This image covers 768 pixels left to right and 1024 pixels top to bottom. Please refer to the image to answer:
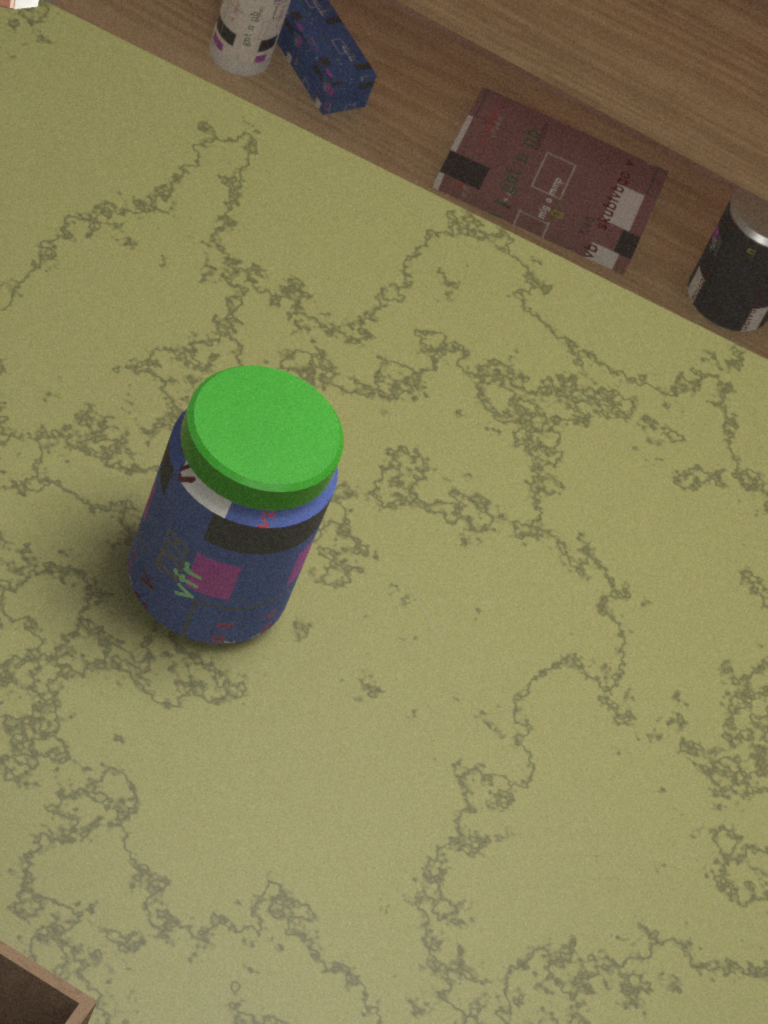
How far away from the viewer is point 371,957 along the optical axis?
3.748 ft

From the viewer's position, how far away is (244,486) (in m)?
1.132

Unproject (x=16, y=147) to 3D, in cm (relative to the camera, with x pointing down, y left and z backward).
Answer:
(-15.3, 15.4, -133.7)

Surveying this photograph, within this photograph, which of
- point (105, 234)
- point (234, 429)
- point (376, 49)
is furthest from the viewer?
point (376, 49)

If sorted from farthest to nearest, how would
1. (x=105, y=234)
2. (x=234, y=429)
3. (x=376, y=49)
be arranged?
(x=376, y=49), (x=105, y=234), (x=234, y=429)

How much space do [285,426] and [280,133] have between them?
0.883 ft

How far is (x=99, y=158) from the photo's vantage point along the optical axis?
52.99 inches

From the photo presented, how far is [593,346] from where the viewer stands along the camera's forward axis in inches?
53.43

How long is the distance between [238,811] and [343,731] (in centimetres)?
5.8

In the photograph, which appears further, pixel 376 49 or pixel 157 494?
pixel 376 49

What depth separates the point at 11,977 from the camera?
1023mm

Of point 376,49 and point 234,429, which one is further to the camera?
point 376,49

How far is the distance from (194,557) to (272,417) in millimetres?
60

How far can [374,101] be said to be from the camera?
2681mm

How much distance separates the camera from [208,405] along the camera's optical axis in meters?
1.147

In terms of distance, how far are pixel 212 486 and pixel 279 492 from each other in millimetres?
25

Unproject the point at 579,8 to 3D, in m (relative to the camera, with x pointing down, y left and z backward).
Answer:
(-0.398, -0.154, -2.523)

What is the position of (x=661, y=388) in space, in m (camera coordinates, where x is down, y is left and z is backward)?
(-0.052, -0.118, -1.353)

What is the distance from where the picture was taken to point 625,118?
8.075 feet

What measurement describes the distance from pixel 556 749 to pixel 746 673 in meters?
0.096

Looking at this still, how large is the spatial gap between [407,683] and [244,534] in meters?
0.110

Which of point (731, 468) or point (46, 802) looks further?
point (731, 468)

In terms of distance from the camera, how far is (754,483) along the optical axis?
1334 millimetres
